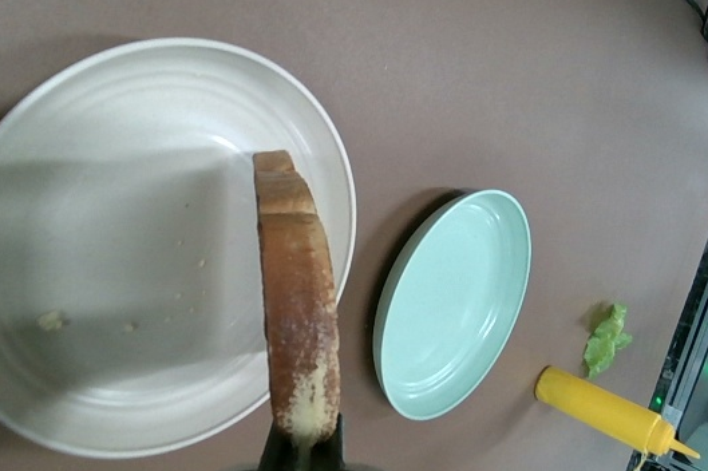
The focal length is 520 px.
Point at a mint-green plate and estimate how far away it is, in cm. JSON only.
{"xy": [451, 297], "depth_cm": 44.9}
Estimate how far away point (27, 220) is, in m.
0.206
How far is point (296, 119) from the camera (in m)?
0.275
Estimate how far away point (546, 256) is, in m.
0.570
